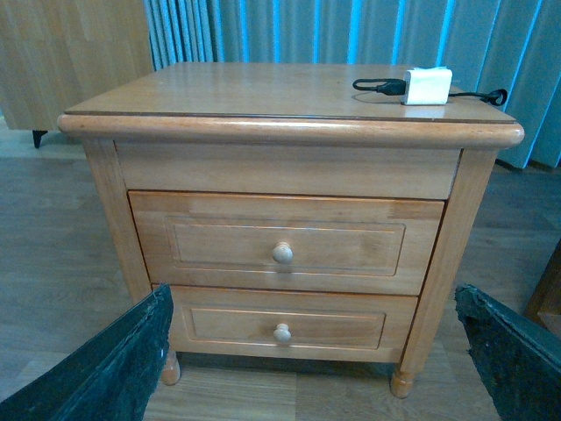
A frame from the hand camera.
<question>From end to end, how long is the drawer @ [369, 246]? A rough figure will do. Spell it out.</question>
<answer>thirty-seven centimetres</answer>
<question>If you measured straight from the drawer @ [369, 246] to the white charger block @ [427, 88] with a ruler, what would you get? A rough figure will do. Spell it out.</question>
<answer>nineteen centimetres</answer>
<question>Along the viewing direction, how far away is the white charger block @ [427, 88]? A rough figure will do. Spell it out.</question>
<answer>thirty-nine centimetres</answer>
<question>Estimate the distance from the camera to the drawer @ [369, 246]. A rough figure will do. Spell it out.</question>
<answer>forty-three centimetres</answer>
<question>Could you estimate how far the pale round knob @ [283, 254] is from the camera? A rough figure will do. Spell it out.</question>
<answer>forty-two centimetres</answer>
